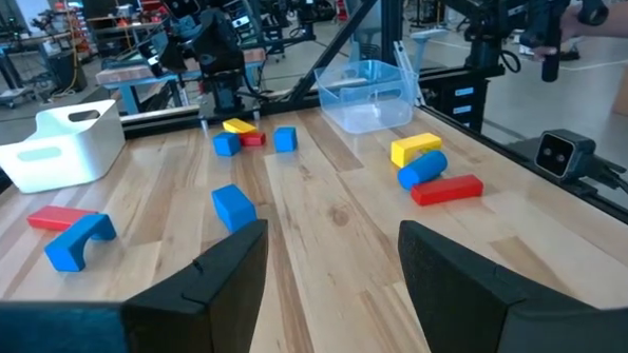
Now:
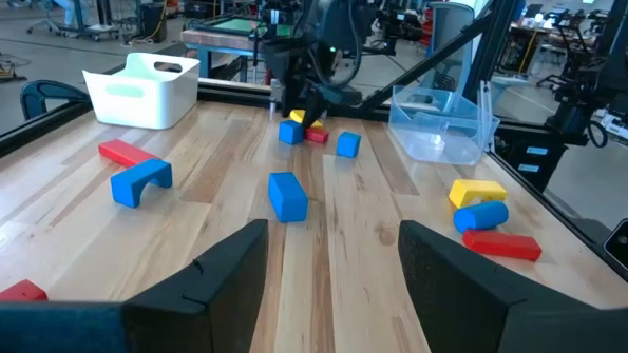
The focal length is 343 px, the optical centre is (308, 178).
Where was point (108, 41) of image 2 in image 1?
[25, 105]
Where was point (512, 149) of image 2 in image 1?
[442, 96]
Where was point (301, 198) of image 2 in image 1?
[247, 207]
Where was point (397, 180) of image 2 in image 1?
[340, 159]
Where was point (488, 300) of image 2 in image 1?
on the gripper
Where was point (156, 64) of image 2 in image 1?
[71, 116]
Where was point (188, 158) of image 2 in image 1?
[128, 202]
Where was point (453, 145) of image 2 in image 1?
[387, 110]
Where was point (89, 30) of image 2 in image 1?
[0, 98]
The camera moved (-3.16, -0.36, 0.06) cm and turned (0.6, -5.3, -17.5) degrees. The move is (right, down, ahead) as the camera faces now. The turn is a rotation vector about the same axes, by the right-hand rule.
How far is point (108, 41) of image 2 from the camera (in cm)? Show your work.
In image 1: (25, 105)
Lens distortion: small
Without the rotation = (25, 105) rotated by (-0.6, 5.3, 17.5) degrees = (106, 42)
Disparity in x = 106 - 108 = -2 px, too small to triangulate
Depth by eye: about 449.6 cm
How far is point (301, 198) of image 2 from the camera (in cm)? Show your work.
In image 1: (247, 207)
Lens distortion: small
Without the rotation = (247, 207) rotated by (-0.6, 5.3, 17.5) degrees = (272, 195)
Disparity in x = 272 - 301 = -29 px
Pixels from centre = 272 - 308 = -36 px
Depth = (focal length * move right - pixels from centre * move ahead) / disparity = (343 * (-3.16) - (-36) * 0.06) / (-29) = (-1083.88 - (-2.16)) / (-29) = -1081.72 / (-29) = 37.3 cm
